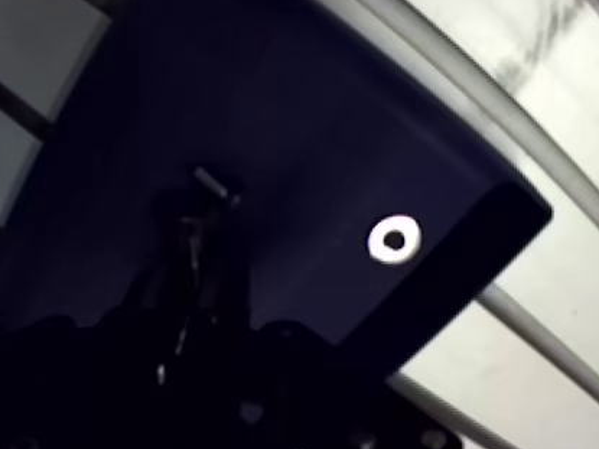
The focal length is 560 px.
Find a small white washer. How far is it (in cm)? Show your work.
Location: (399, 224)
Edge pixels: (368, 239), (420, 239)
Span in the image = 420 - 368 = 52 px
Real span ≈ 1.7 cm
Depth = focal length × real span / span in the image = 560 × 1.7 / 52 = 18.3 cm
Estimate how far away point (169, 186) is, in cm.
17.2
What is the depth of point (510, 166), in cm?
14.4
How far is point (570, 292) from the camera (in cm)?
18.6
